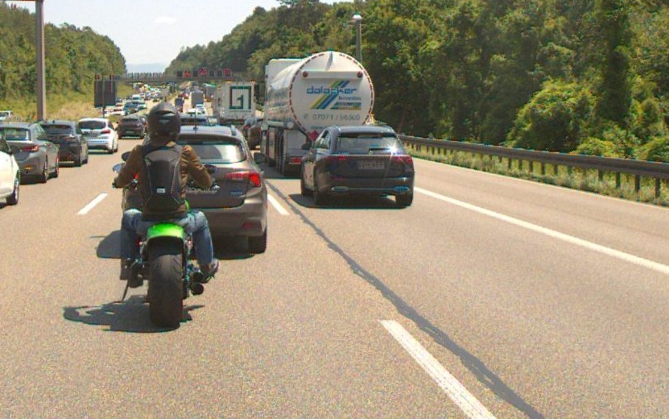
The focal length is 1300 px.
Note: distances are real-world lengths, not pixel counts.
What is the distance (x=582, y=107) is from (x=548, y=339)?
6023 cm

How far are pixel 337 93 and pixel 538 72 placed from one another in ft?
141

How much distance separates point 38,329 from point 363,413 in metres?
3.47

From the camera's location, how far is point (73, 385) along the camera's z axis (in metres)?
7.70

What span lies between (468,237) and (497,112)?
61.8 meters

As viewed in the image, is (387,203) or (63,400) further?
(387,203)

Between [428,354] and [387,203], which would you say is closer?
[428,354]

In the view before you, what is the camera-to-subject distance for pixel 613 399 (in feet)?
24.9

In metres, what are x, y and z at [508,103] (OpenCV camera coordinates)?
(10.52, -6.14, 79.42)

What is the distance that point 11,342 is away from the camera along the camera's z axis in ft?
29.8

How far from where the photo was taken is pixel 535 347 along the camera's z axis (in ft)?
30.3

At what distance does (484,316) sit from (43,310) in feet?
11.9

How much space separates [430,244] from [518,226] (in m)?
3.61

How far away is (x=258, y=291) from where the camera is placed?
12.1 m

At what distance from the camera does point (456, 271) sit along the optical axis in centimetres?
1398

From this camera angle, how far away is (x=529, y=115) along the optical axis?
223ft

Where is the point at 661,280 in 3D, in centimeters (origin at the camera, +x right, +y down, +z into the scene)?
(333, 67, 1359)

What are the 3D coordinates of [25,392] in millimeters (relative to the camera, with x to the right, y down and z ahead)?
(-1783, 1002, 7479)

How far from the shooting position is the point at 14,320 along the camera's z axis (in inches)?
401

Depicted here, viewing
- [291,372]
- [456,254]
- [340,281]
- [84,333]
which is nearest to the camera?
[291,372]

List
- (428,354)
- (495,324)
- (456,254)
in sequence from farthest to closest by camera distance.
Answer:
(456,254), (495,324), (428,354)

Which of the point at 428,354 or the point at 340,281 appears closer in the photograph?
the point at 428,354

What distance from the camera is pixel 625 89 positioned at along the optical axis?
66697mm
